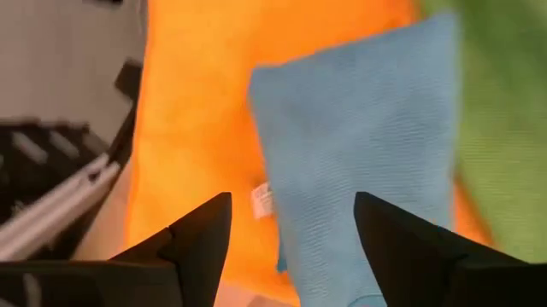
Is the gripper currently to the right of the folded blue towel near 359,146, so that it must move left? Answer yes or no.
no
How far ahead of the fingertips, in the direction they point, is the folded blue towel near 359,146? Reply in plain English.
Roughly 4.3cm ahead of the tips.
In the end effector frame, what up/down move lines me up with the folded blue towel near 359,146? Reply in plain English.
Just 0.9cm up.
